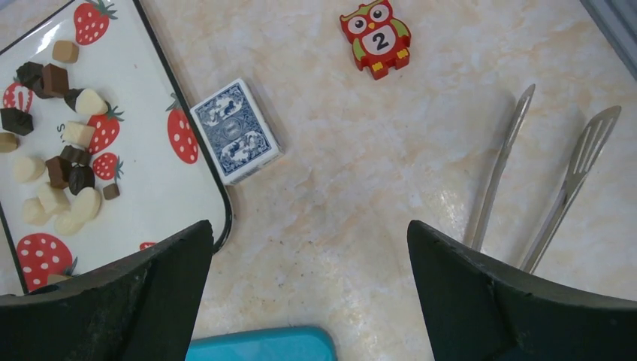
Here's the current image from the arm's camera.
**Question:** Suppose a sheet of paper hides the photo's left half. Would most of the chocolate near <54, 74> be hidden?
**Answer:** Yes

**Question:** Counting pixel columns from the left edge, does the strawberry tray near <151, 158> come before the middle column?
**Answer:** Yes

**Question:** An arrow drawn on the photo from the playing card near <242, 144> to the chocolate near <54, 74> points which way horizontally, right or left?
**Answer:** Left

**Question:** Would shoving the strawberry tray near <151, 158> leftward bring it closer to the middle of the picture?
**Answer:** No

